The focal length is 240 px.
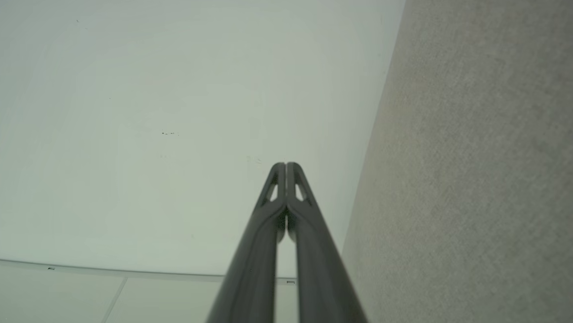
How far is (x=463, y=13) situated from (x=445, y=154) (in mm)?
113

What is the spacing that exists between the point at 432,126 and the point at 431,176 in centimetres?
4.6

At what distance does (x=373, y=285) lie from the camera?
37.4 centimetres

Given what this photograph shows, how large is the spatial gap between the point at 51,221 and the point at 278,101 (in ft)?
3.102

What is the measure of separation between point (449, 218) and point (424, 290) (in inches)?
3.33

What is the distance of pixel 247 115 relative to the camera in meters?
0.620

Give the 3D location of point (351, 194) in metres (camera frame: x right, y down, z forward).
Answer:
(0.203, 0.102, 0.762)

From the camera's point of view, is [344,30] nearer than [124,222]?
Yes

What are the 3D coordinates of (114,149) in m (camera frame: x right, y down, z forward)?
(-0.489, -0.033, 0.669)

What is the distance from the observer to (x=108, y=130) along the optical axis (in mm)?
636

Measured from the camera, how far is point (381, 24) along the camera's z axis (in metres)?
0.491

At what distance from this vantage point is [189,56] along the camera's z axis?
0.539 meters

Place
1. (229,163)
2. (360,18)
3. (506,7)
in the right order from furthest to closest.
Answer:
(229,163) > (360,18) > (506,7)

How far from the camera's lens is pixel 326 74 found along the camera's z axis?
559 mm

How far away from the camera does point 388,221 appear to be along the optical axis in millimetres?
320

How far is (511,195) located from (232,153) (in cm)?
60.4

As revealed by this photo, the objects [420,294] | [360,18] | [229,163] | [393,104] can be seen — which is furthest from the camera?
[229,163]

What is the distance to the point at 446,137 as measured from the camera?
20.4 cm

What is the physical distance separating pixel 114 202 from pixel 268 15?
741 mm

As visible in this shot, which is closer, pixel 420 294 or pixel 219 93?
pixel 420 294

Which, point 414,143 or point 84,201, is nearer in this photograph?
point 414,143

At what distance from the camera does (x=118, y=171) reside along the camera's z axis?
0.709 m

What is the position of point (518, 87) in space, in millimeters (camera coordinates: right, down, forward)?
(139, -44, 139)
